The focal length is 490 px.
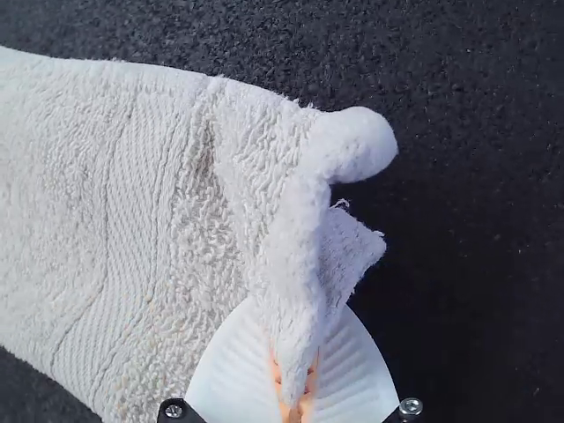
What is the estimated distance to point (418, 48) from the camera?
0.115 m

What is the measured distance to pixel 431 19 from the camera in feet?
0.373

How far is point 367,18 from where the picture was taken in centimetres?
11.9

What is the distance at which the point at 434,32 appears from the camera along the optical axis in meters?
0.113
